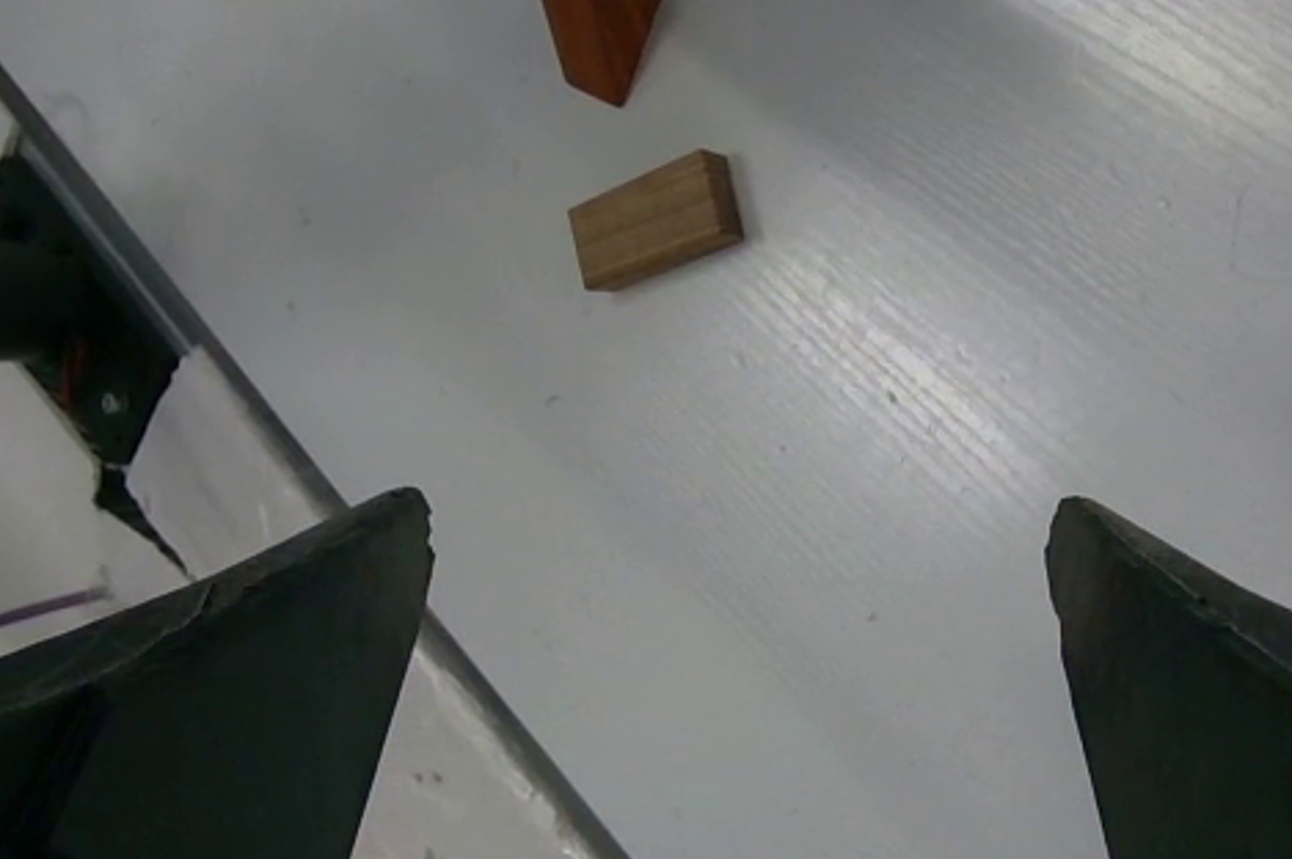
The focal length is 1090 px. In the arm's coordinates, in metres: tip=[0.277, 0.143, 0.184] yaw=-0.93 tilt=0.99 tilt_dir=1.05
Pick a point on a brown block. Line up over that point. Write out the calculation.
Brown block: pixel (662, 221)
Where the gripper would land: (1096, 448)
Gap right in the image ≈ -0.136 m
Gap up in the image ≈ 0.070 m
Image right, in the arm's axes = (cos(yaw), sin(yaw)) = (cos(-0.93), sin(-0.93)) = (0.598, -0.802)
Image up, in the arm's axes = (-sin(yaw), cos(yaw)) = (0.802, 0.598)
Move = gap right × image right + gap up × image up = -0.136 × (0.598, -0.802) + 0.070 × (0.802, 0.598) = (-0.025, 0.151) m
New position = tip + move = (0.277, 0.143) + (-0.025, 0.151) = (0.252, 0.294) m
Distance to move = √((-0.025)² + 0.151²) = 0.153 m
Lined up before the move (within 0.02 m)? 0.153 ≥ 0.02, so no
